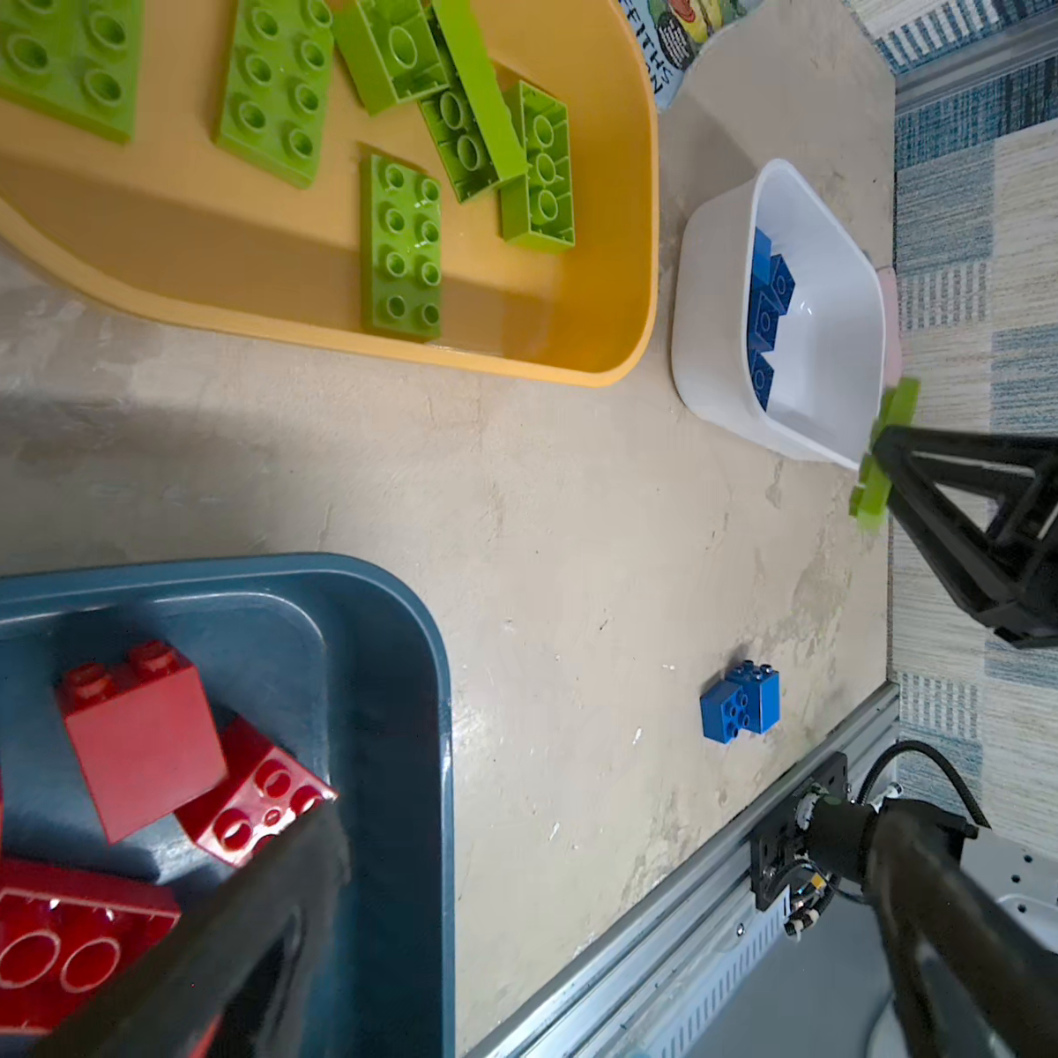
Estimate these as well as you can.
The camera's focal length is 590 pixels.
(1) Give me the longest visible dimension of the red lego seen at (137, 711).
a) 7.1 cm
b) 4.3 cm
Solution: b
(2) I'm trying to tell which is farther from the camera, the white rounded plastic bin seen at (830, 343) or the red lego seen at (137, 711).
a) the red lego
b) the white rounded plastic bin
Solution: b
